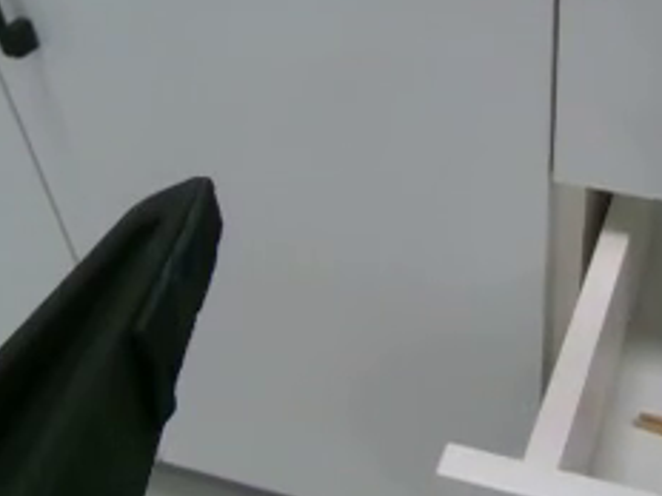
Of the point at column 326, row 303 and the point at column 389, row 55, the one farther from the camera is the point at column 326, row 303.
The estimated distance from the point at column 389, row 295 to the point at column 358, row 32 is 19.9cm.
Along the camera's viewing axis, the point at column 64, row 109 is 68.0cm out.
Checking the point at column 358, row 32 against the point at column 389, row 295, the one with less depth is the point at column 358, row 32.
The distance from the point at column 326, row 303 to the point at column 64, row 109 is 21.9cm.
